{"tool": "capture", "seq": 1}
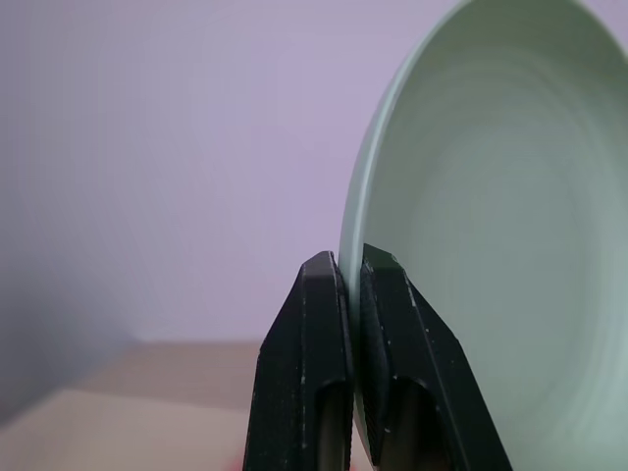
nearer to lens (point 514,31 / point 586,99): Point 514,31
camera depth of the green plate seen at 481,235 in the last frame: 13.8 cm
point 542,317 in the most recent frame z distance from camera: 15.6 cm
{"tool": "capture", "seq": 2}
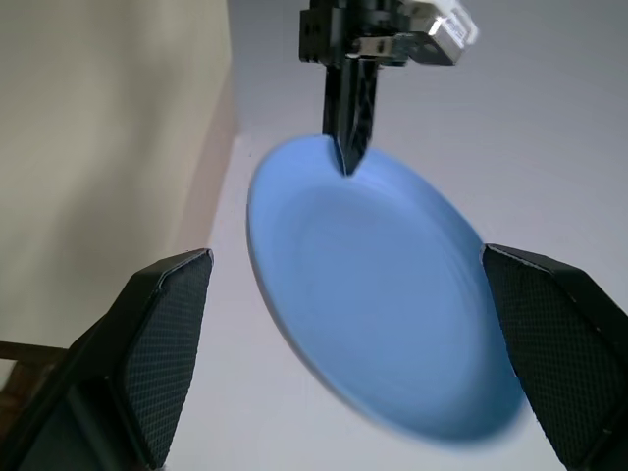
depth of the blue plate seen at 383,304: 21.9 cm
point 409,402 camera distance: 18.4 cm
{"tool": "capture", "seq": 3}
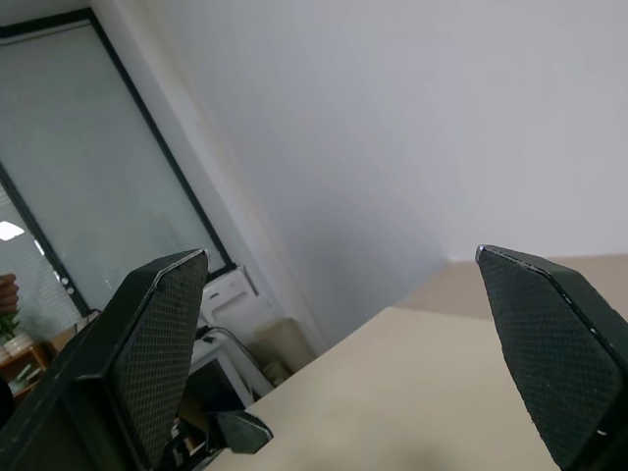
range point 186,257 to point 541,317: 7.5 cm
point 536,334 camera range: 7.7 cm
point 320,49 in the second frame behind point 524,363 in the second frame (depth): 16.8 cm
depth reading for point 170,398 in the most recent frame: 7.3 cm
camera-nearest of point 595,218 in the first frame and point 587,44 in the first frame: Point 587,44 in the first frame
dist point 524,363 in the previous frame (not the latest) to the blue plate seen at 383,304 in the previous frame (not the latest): 13.7 cm
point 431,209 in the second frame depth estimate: 28.5 cm
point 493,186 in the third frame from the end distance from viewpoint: 14.2 cm
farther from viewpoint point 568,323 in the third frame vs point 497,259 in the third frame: Point 497,259 in the third frame
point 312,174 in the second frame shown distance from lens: 26.7 cm
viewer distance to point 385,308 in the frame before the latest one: 21.9 cm
